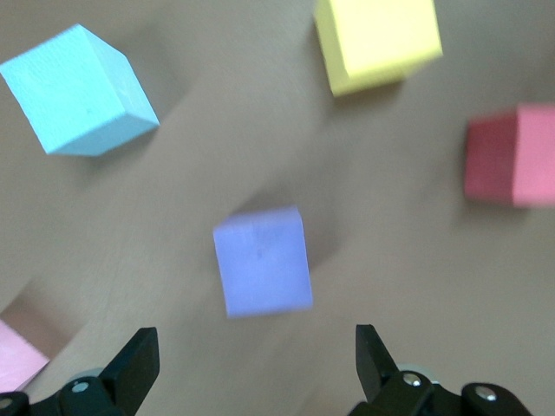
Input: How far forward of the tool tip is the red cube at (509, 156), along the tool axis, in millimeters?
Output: 72 mm
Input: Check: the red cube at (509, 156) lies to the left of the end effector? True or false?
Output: False
